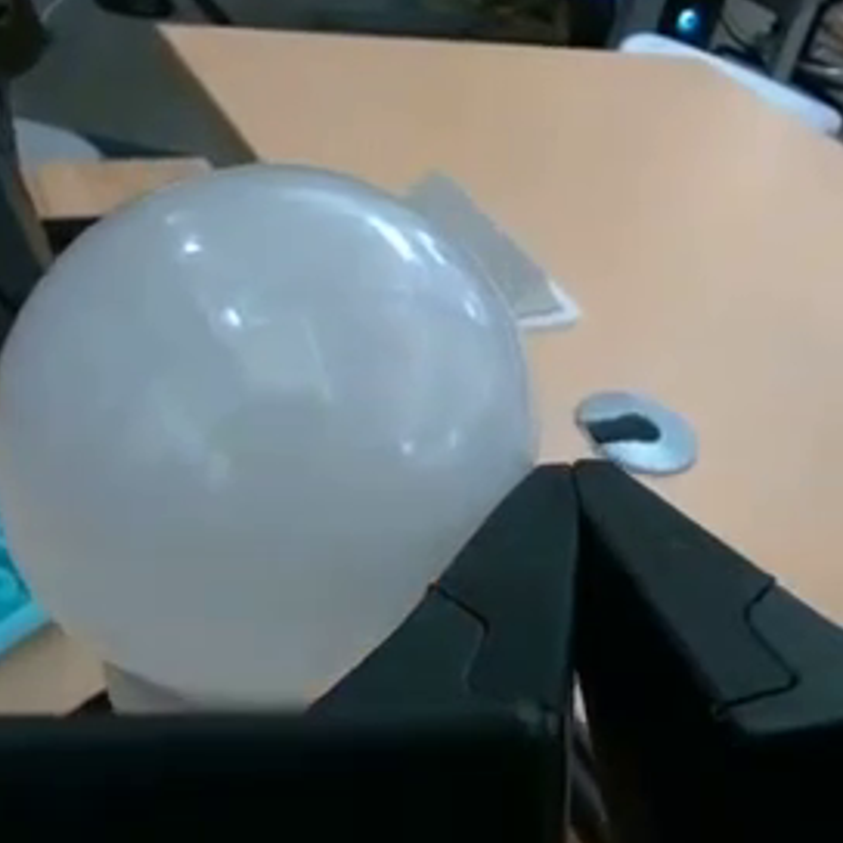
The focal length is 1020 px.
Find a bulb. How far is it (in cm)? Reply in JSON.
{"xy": [264, 429], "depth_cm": 10.8}
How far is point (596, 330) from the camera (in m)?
0.734
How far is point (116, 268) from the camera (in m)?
0.115
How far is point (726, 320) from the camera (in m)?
0.798
